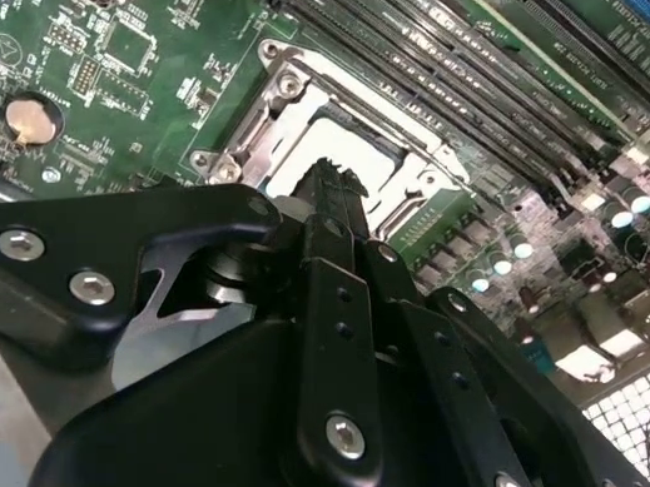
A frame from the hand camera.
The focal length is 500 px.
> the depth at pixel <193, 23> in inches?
Pixel <193, 23> lies at roughly 6.8 in from the camera.
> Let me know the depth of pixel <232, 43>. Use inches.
Pixel <232, 43> sits 7.0 in from the camera.
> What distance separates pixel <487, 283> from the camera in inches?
The distance between the camera and pixel <487, 283> comes out to 9.4 in.
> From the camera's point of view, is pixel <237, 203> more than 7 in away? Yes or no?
No.
